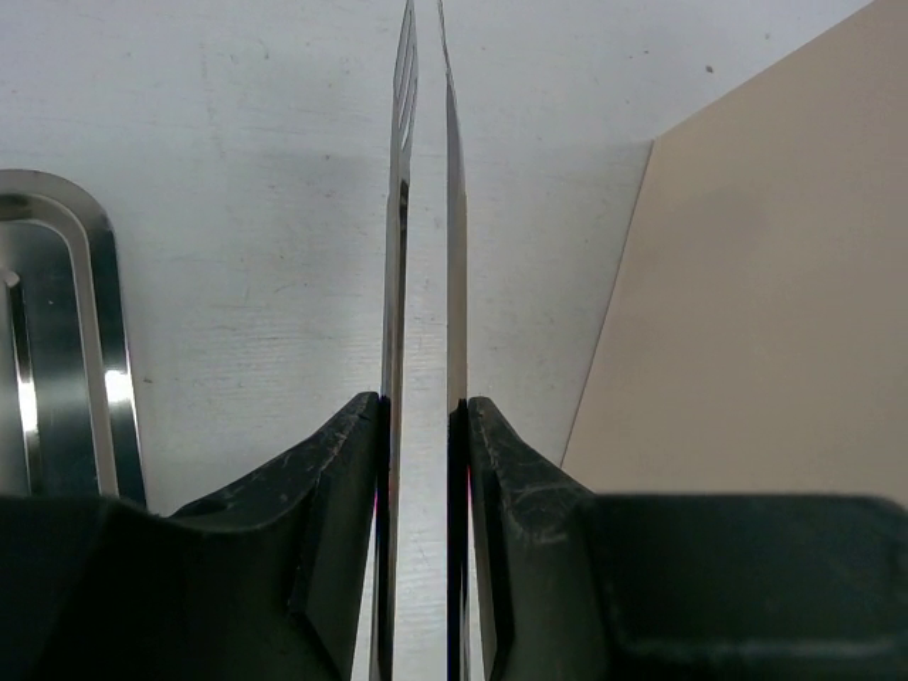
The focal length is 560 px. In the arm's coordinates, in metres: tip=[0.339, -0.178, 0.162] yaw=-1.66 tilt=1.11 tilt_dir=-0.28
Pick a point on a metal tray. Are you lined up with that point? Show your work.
Metal tray: pixel (73, 325)
Where the gripper would land if lowered straight down: (332, 429)
Offset right in the image ≈ -0.120 m
Offset up in the image ≈ 0.044 m
Image right, in the arm's axes = (cos(yaw), sin(yaw)) = (cos(-1.66), sin(-1.66)) = (-0.089, -0.996)
Image up, in the arm's axes = (-sin(yaw), cos(yaw)) = (0.996, -0.089)
Move = offset right · image right + offset up · image up = -0.120 · (-0.089, -0.996) + 0.044 · (0.996, -0.089) = (0.055, 0.116) m
Target = tip + move = (0.339, -0.178) + (0.055, 0.116) = (0.394, -0.062) m
Distance to move = √(0.055² + 0.116²) = 0.128 m
Lined up (within 0.02 m)? 0.128 ≥ 0.02, so no
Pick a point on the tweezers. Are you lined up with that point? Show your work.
Tweezers: pixel (397, 227)
Where the gripper would land if lowered straight down: (332, 429)
Offset right in the image ≈ 0.031 m
Offset up in the image ≈ 0.111 m
Image right, in the arm's axes = (cos(yaw), sin(yaw)) = (cos(-1.66), sin(-1.66)) = (-0.089, -0.996)
Image up, in the arm's axes = (-sin(yaw), cos(yaw)) = (0.996, -0.089)
Move = offset right · image right + offset up · image up = 0.031 · (-0.089, -0.996) + 0.111 · (0.996, -0.089) = (0.108, -0.041) m
Target = tip + move = (0.339, -0.178) + (0.108, -0.041) = (0.447, -0.219) m
Distance to move = √(0.108² + (-0.041)²) = 0.116 m
Lined up (within 0.02 m)? 0.116 ≥ 0.02, so no
